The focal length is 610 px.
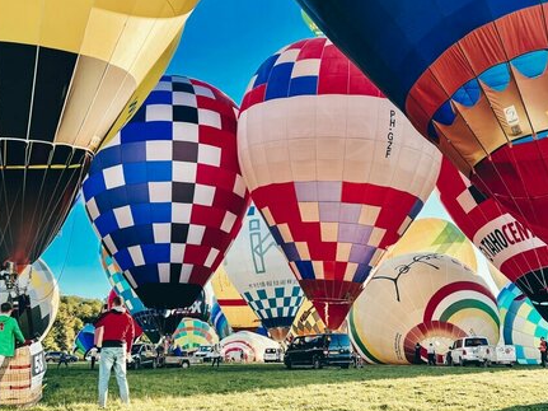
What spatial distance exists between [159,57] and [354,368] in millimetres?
8290

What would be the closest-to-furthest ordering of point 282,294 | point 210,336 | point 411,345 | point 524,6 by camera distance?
point 524,6 → point 411,345 → point 282,294 → point 210,336

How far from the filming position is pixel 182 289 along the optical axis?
13.7m

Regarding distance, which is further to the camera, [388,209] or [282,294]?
[282,294]

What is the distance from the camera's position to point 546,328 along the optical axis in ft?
53.1

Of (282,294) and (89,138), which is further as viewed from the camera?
(282,294)

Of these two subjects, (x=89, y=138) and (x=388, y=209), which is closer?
(x=89, y=138)

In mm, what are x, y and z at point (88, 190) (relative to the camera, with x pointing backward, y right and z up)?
(-13956, -4225, 352)

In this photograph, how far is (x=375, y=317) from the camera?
1522 cm

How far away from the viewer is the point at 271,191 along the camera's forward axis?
42.0ft

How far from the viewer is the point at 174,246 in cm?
1332

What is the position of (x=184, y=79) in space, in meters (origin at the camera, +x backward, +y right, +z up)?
(-14.85, -2.18, 3.08)

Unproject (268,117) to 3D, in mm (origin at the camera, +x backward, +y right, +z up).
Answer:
(-12556, -104, 1817)

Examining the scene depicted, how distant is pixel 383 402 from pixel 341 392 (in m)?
1.12

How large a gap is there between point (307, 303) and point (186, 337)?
38.0 ft

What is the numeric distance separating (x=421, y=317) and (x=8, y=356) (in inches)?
427

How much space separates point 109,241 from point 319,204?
4.88 metres

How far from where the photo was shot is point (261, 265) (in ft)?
71.5

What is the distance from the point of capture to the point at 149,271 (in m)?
13.4

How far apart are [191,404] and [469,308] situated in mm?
10508

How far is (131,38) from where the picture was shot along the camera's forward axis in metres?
5.69

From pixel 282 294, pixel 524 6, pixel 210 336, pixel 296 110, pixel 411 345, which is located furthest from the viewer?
pixel 210 336

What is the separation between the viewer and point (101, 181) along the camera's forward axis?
534 inches
